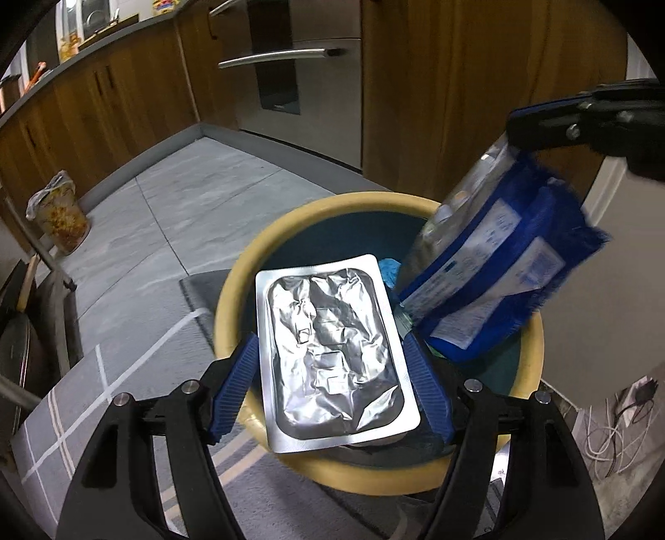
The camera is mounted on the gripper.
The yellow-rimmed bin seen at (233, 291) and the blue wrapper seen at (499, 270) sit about 18.2 centimetres from each other.
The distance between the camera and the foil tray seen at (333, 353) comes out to 11.2 centimetres.
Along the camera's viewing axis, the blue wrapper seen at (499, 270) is 12.2 centimetres out.
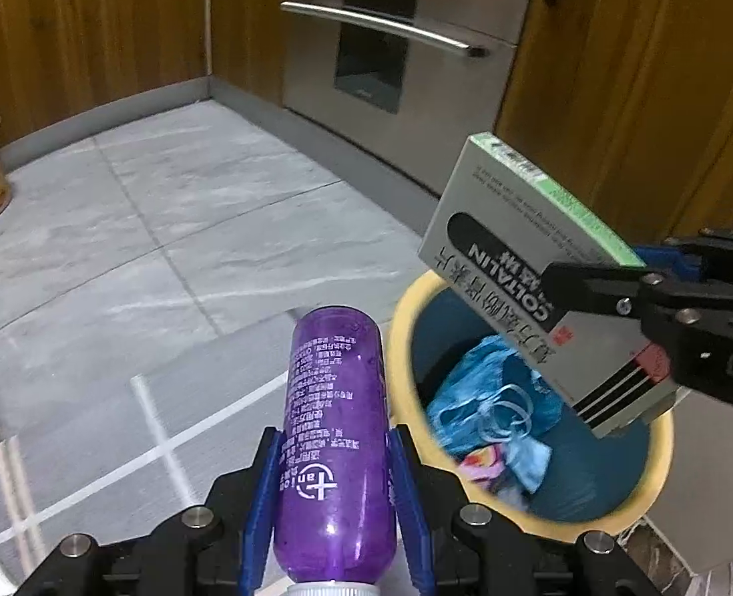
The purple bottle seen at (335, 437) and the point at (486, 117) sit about 61.7 centimetres from each other.
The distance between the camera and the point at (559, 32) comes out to 42.6 centimetres.
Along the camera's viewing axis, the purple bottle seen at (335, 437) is 10.1 centimetres out.
